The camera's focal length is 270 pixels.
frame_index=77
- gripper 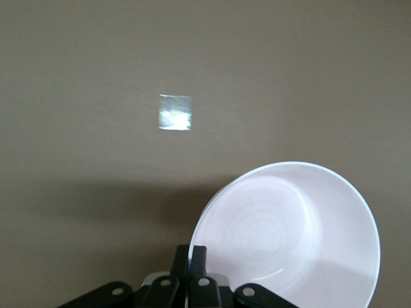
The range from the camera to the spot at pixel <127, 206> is 9 in.
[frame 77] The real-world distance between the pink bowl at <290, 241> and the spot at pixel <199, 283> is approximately 3 in.
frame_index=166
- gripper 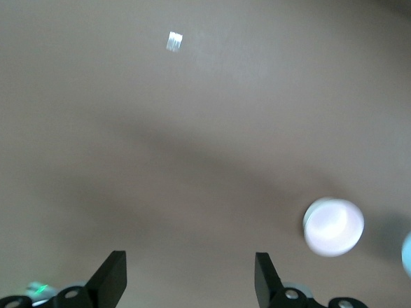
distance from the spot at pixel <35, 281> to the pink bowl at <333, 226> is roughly 28 in
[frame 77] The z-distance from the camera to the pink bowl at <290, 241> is 7 in.
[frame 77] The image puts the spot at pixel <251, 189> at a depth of 7 in.
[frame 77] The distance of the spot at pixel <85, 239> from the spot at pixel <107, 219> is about 1 in.
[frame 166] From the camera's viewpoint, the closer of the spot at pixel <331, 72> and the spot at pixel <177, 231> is the spot at pixel <331, 72>.
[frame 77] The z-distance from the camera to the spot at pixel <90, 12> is 9 in.
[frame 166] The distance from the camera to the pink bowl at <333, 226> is 24 in.
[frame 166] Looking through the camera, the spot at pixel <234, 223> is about 24 in away.
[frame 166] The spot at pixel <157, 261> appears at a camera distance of 25 in.
